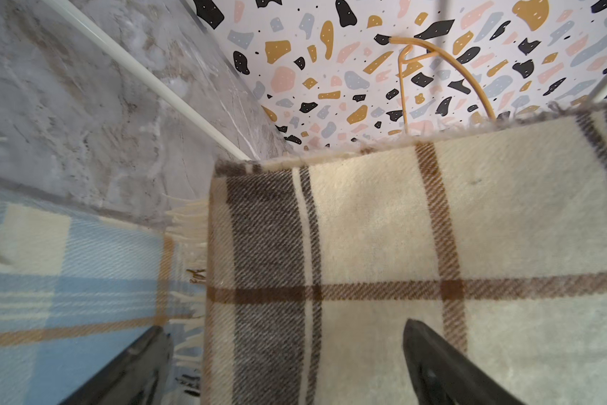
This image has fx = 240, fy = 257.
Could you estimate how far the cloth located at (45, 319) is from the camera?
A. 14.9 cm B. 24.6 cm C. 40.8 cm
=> A
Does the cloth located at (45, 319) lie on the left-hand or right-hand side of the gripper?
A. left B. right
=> A
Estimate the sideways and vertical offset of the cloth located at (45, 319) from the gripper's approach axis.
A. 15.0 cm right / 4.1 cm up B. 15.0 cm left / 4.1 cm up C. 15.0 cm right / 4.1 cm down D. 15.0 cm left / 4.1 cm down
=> D
